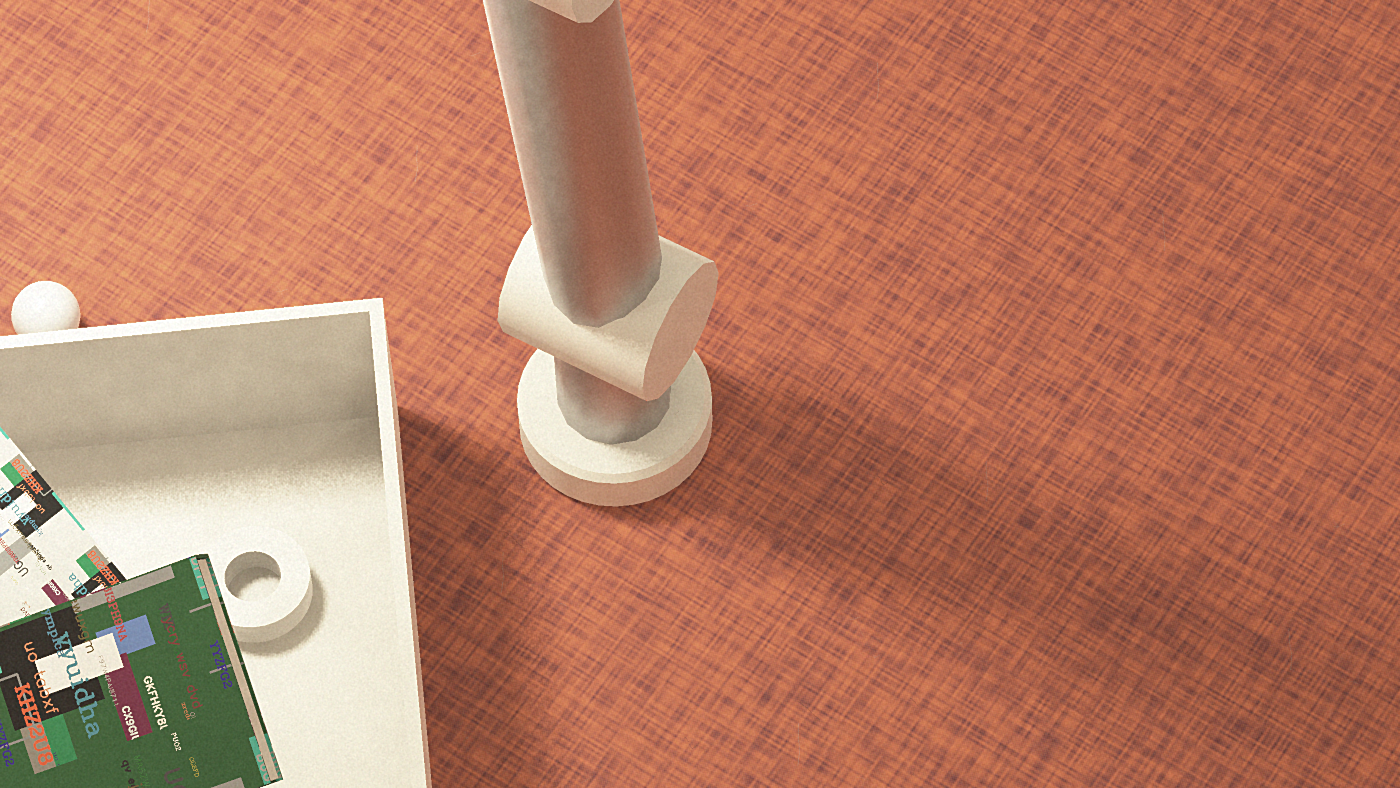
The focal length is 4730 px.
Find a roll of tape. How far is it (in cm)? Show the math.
Location: (274, 558)
Endpoints: (244, 527), (285, 633)
Span in the image = √((285 − 244)² + (633 − 527)²) = 114 px
Real span ≈ 6.7 cm
Distance from the camera = focal length × real span / span in the image = 4730 × 6.7 / 114 = 278.0 cm
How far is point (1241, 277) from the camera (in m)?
2.77
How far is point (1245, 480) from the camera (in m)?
2.71
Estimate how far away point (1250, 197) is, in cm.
280.2
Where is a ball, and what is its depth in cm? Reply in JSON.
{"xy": [45, 309], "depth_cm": 273.0}
